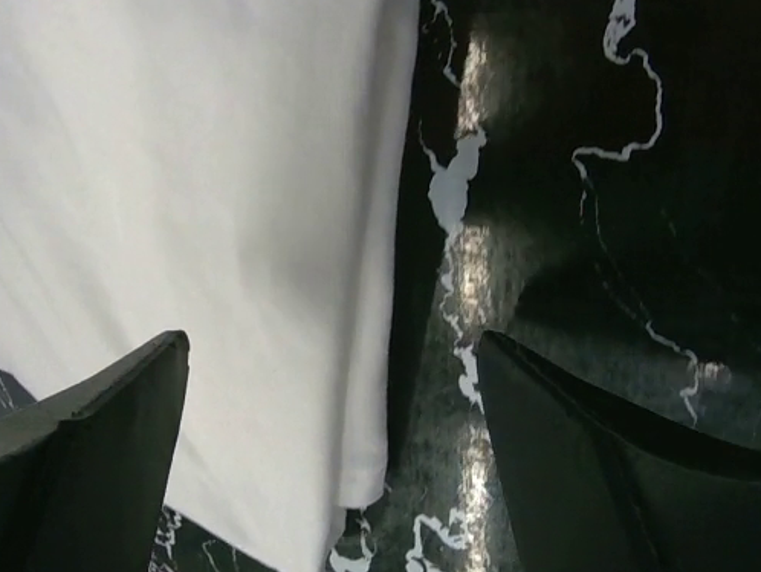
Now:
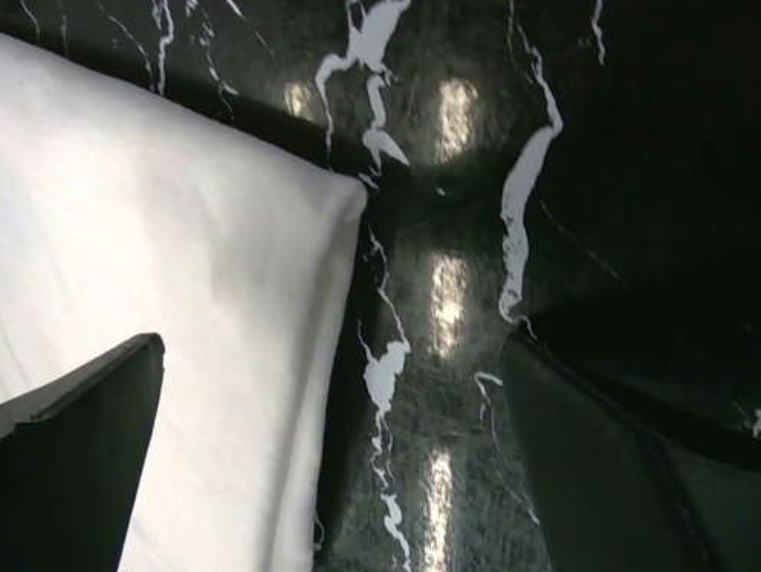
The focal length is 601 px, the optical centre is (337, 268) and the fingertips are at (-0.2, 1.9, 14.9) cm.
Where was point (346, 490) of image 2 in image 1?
[417, 354]
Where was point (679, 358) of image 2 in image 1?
out of view
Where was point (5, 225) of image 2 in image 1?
[9, 105]
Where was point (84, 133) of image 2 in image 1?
out of view
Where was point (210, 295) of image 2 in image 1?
[247, 107]
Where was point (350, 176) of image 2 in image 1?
out of view
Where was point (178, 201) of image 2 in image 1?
out of view
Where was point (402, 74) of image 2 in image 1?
out of view
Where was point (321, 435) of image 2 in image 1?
[391, 273]
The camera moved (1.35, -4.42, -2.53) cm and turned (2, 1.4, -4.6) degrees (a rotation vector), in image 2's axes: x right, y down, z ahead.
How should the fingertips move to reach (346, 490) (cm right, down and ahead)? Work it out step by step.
Same point in image 1: (417, 354)
Lens distortion: small
Corrected for the turn = (417, 354) rotated by (-2, -1.4, 4.6) degrees = (395, 381)
Parallax in y = 381 - 490 = -109 px
Pixels from centre = 381 - 268 = 113 px
Depth = (focal length * move down - pixels from centre * move ahead) / parallax = (601 * (-4.42) - 113 * (-2.53)) / (-109) = (-2656.42 - (-285.89)) / (-109) = -2370.53 / (-109) = 21.7 cm
Right of the camera = (x - centre x) * depth / focal length = (346 - 337) * 21.7 / 601 = 0.3 cm
Down from the camera = (y - centre y) * depth / focal length = (490 - 268) * 21.7 / 601 = 8.0 cm
Offset = (right, down, depth) - fingertips = (0.3, 8.0, 21.7) - (-0.2, 1.9, 14.9) = (0.5, 6.1, 6.8) cm
Would the fingertips close on that exact spot? no
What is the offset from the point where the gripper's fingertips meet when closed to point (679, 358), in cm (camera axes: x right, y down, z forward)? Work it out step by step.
Same point in image 1: out of view, so can't triangulate
Depth by eye ~ 13.0 cm
Right of the camera = (x - centre x) * depth / focal length = (679 - 337) * 13.0 / 601 = 7.4 cm
Down from the camera = (y - centre y) * depth / focal length = (358 - 268) * 13.0 / 601 = 1.9 cm
Offset = (right, down, depth) - fingertips = (7.4, 1.9, 13.0) - (-0.2, 1.9, 14.9) = (7.6, 0.0, -1.9) cm
Would the fingertips close on that exact spot? no
